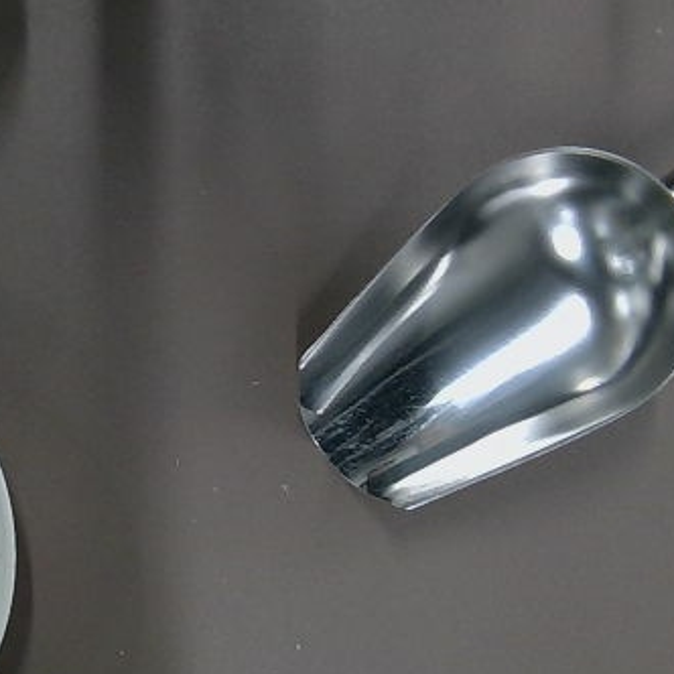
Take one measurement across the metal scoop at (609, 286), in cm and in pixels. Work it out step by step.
Physical size ≈ 9.2 cm
Edges: (546, 151), (657, 389)
Size in pixels = √((657 − 546)² + (389 − 151)²) = 263 px
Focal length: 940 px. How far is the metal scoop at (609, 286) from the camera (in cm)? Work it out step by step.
Distance from the camera = focal length × physical size ÷ size in pixels = 940 × 9.2 ÷ 263 = 32.9 cm
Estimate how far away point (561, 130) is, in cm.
35.6
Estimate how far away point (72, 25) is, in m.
0.362
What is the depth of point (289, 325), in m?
0.364
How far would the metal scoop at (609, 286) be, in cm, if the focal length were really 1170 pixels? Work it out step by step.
Distance from the camera = focal length × physical size ÷ size in pixels = 1170 × 9.2 ÷ 263 = 40.9 cm
